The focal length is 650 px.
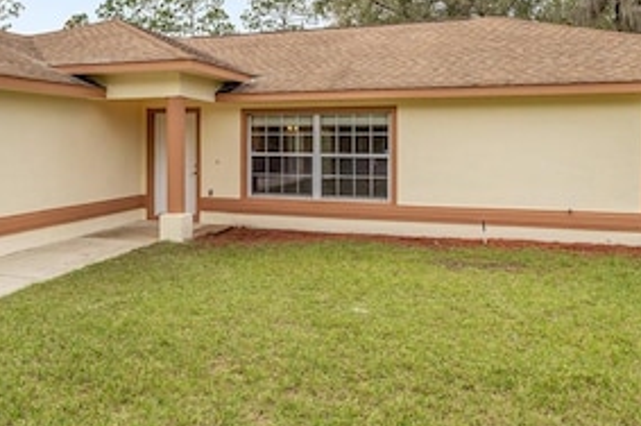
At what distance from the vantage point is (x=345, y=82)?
439 inches

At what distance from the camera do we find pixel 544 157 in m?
10.7

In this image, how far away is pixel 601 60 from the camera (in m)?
10.6

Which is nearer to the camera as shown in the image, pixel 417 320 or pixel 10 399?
pixel 10 399

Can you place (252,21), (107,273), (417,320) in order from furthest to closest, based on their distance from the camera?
(252,21), (107,273), (417,320)

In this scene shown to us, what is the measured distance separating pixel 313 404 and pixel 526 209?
7.39 meters

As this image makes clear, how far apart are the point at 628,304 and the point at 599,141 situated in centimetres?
418

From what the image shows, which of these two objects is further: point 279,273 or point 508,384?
point 279,273

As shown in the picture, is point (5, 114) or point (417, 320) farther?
point (5, 114)

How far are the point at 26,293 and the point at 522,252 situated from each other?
6786 millimetres

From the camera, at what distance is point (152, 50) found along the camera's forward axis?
10.3 meters

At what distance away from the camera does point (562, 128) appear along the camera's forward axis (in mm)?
10536

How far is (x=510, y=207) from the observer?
10881 millimetres

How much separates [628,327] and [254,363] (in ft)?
11.3

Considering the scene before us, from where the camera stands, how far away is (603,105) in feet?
34.0

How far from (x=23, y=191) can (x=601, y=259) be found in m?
8.23

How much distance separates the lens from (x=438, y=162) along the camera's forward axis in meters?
11.1

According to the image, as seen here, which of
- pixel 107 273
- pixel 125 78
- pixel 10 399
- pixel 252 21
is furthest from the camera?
pixel 252 21

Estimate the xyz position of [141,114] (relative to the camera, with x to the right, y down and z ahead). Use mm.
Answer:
(-3497, -1936, 12151)

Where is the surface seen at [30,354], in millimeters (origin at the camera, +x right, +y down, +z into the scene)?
(-2296, 1102, 5017)

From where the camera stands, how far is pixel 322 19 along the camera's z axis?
28.6 meters

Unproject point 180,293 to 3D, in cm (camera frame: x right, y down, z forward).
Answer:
(-154, 84, 697)

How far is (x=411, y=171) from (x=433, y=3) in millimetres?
16086
